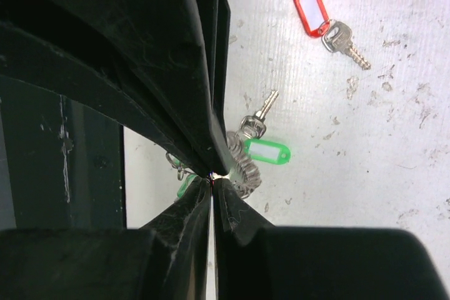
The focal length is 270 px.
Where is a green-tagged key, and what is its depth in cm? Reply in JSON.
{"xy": [270, 152], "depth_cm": 27.3}
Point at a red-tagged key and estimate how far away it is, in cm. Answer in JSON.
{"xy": [315, 27], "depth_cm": 24.7}
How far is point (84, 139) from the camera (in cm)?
29.2
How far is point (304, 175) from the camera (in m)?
0.281
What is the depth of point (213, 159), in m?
0.117
